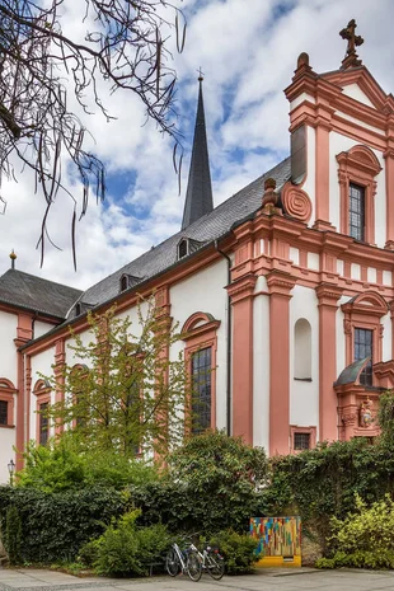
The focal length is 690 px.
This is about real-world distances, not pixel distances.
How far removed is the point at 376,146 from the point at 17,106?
77.3 feet

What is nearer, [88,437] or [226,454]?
[226,454]

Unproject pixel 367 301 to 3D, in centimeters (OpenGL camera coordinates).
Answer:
(587, -22, -2374)

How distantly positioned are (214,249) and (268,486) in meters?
9.41

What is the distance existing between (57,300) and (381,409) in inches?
1269

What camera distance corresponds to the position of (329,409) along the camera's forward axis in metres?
21.8

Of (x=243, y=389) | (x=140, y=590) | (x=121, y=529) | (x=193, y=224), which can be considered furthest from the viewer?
(x=193, y=224)

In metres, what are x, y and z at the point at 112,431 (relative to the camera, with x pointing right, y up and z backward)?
(-2.62, -4.22, -21.31)

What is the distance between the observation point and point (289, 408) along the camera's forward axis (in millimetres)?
20910

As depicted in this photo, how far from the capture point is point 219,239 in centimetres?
2290

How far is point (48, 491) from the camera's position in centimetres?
1584

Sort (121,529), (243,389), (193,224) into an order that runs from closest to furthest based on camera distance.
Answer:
(121,529) → (243,389) → (193,224)

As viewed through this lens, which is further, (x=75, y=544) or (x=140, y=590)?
(x=75, y=544)

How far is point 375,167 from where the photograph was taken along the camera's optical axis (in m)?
25.3

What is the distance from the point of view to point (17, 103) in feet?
13.0

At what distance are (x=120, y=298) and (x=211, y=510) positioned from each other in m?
15.9

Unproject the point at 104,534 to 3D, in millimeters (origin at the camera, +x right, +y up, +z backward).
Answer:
(-1917, -4971, -14214)

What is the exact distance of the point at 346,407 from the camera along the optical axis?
2186cm

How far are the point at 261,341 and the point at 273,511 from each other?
6.18 m

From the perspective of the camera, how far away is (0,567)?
1557 cm

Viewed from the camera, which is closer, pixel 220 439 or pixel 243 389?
pixel 220 439

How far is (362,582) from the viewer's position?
11.9m

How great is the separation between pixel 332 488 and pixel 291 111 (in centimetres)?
1387
